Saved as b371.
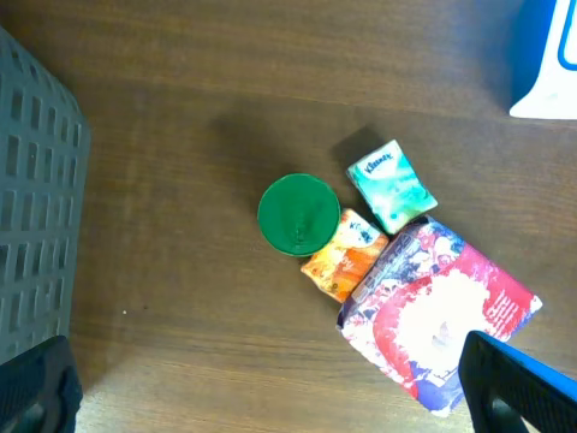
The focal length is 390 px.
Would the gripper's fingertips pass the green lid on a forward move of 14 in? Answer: yes
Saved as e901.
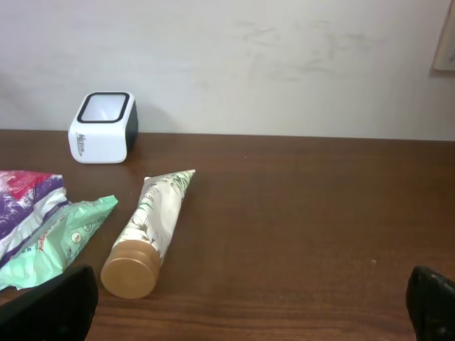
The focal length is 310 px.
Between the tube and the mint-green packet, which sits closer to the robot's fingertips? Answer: tube
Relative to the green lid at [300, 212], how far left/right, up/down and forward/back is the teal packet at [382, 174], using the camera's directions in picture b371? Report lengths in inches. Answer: right 3.2; up 1.4; forward 2.0
